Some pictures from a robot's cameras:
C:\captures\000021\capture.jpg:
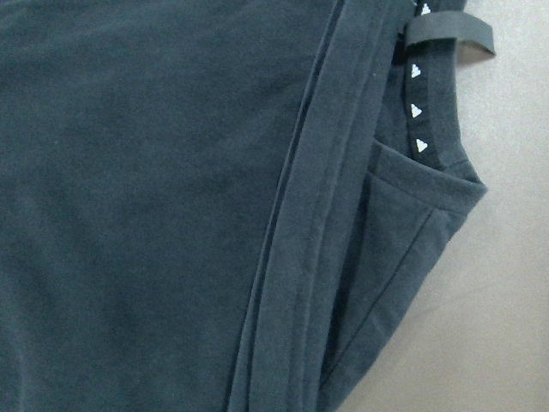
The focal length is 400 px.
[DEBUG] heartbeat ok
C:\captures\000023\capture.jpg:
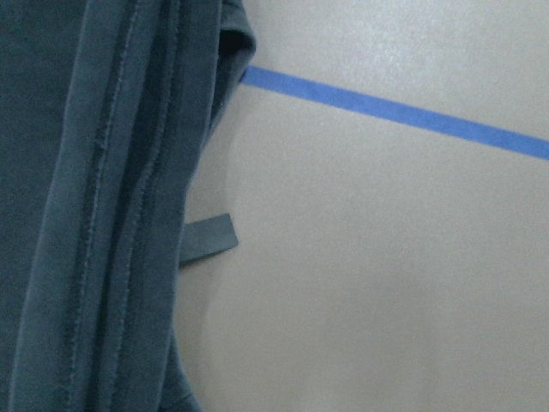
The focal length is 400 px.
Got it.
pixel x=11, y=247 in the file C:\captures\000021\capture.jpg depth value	17.5cm
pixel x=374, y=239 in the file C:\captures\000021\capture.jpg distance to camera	17.5cm
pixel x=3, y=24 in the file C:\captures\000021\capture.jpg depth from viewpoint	20.1cm
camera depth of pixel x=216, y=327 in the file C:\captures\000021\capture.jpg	17.0cm
